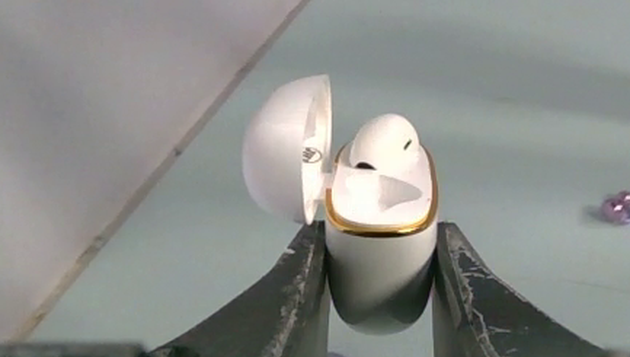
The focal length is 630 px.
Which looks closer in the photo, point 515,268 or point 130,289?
point 515,268

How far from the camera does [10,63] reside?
1.842 ft

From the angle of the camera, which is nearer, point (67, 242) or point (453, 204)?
point (453, 204)

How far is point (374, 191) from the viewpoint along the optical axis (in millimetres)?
127

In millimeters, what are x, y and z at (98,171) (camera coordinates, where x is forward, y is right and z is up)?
(656, -213, 8)

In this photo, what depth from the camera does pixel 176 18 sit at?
27.56 inches

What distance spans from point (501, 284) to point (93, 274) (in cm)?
57.3

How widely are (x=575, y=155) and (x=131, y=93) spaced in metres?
0.45

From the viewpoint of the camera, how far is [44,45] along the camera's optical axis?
0.58 meters

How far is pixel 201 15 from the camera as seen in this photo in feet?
2.39

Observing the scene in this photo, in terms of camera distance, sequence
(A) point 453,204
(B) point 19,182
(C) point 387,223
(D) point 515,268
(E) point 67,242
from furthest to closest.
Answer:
(E) point 67,242 → (B) point 19,182 → (A) point 453,204 → (D) point 515,268 → (C) point 387,223

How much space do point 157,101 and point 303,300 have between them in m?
0.63

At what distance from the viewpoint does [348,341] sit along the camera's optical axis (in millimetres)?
485

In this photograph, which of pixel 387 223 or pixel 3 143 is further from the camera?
pixel 3 143

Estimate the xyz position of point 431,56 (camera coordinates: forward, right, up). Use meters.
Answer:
(0.691, 0.132, 0.138)

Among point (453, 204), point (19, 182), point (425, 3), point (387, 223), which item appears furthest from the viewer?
point (425, 3)

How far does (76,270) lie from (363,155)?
1.863ft

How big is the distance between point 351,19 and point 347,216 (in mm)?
701

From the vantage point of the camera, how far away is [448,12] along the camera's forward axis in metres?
0.73

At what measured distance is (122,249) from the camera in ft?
2.07

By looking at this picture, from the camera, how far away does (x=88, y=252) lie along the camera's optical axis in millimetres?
654

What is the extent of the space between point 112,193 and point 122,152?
1.69 inches

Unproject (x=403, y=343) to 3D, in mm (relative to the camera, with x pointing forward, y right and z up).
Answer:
(470, 68, -123)
